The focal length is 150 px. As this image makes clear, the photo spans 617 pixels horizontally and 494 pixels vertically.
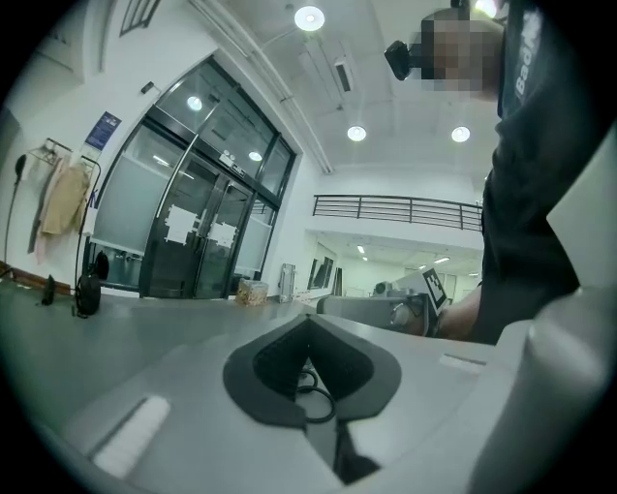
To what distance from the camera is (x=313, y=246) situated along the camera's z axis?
5437 millimetres

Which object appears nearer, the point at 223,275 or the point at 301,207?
the point at 223,275

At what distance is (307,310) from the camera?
148.36 inches

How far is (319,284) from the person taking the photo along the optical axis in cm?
698.0

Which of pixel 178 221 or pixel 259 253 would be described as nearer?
pixel 178 221

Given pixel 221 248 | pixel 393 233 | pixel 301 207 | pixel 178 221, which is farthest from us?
pixel 301 207

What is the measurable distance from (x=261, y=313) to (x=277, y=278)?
1.249 meters

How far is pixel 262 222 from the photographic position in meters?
3.551

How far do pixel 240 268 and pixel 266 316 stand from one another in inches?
49.24

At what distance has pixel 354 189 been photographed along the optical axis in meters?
4.320

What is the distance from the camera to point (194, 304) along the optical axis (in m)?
2.037

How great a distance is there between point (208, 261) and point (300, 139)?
4.054 meters

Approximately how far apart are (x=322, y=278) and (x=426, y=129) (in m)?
6.929

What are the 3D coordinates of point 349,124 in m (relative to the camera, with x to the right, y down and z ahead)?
(1.110, -3.368, 3.195)

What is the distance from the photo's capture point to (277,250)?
12.269 ft

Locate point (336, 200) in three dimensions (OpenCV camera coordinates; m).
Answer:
(0.904, -1.518, 4.513)

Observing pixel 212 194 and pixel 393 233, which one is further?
pixel 393 233

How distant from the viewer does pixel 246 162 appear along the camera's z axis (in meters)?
2.861

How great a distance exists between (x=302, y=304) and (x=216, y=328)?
9.432ft

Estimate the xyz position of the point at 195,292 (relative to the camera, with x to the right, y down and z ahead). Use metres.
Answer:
(-2.063, 0.833, 2.225)

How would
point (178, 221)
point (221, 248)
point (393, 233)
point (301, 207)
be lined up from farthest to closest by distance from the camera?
point (301, 207) → point (393, 233) → point (221, 248) → point (178, 221)

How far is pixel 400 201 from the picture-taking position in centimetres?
357.4

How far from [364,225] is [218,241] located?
11.727 feet
